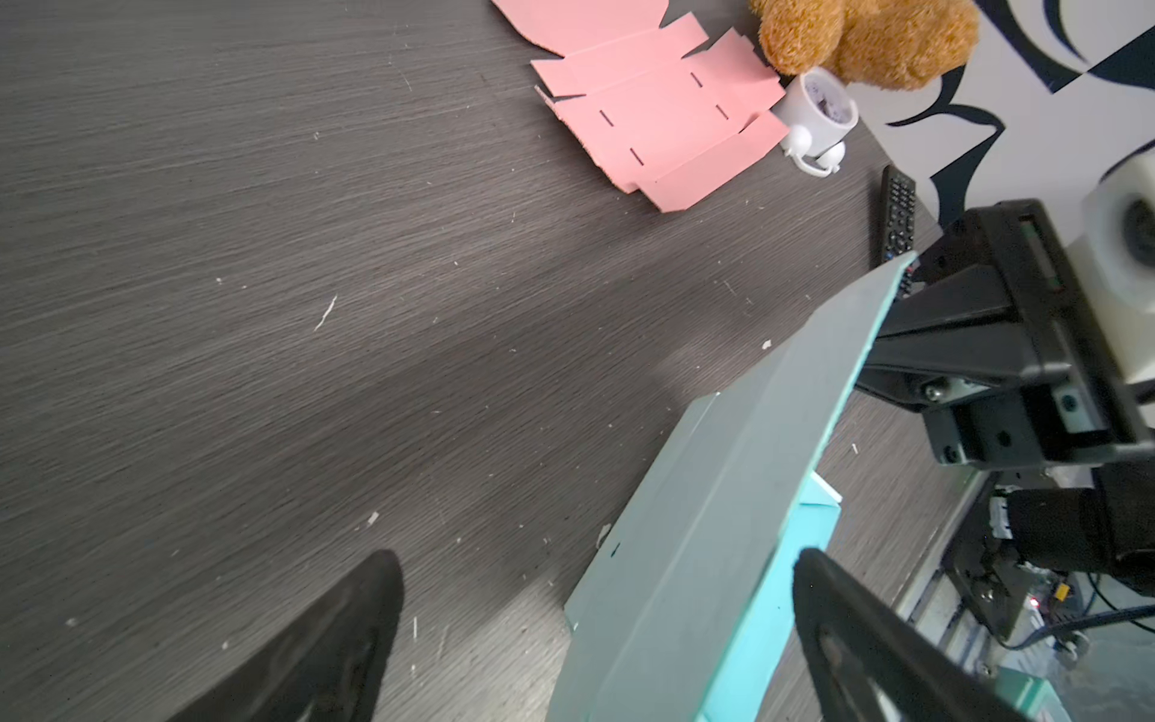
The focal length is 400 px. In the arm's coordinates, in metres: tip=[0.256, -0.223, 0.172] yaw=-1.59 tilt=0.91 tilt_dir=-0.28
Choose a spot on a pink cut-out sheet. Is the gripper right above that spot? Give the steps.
Pink cut-out sheet: pixel (671, 118)
Spot straight below the gripper: (499, 546)
Error right in the image ≈ 0.140 m
Error up in the image ≈ 0.365 m
Image right, in the arm's axes = (cos(yaw), sin(yaw)) = (cos(-1.59), sin(-1.59)) = (-0.019, -1.000)
Image up, in the arm's axes = (-sin(yaw), cos(yaw)) = (1.000, -0.019)
Move = error right × image right + error up × image up = 0.140 × (-0.019, -1.000) + 0.365 × (1.000, -0.019) = (0.362, -0.147) m
New position = tip + move = (0.256, -0.223) + (0.362, -0.147) = (0.618, -0.370) m
Length of the move = √(0.362² + (-0.147)²) = 0.391 m
Lined up (within 0.02 m)? 0.391 ≥ 0.02, so no
